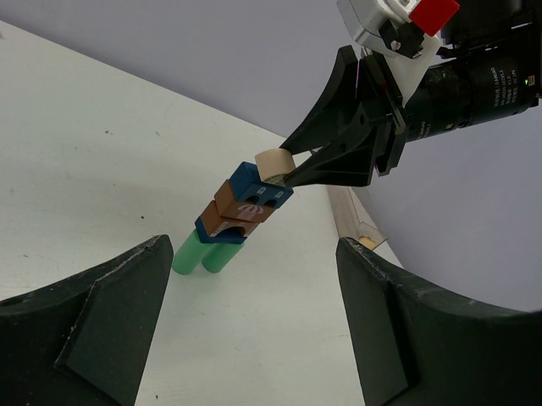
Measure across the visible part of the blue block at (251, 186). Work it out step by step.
Physical size ≈ 6.3 cm
Edges: (233, 174), (281, 205)
Apparent size = √((281 - 233)² + (205 - 174)²) = 57 px
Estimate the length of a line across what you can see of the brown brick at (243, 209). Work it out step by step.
Physical size ≈ 6.5 cm
Edges: (216, 192), (263, 222)
Apparent size = √((263 - 216)² + (222 - 192)²) = 56 px
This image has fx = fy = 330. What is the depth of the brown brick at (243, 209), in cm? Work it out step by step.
Distance = focal length · physical size / apparent size = 330 · 6.5 / 56 = 38.3 cm
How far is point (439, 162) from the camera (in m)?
0.853
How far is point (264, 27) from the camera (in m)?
0.665
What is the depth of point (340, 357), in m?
0.474
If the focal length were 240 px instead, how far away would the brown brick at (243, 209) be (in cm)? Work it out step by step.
Distance = focal length · physical size / apparent size = 240 · 6.5 / 56 = 27.9 cm
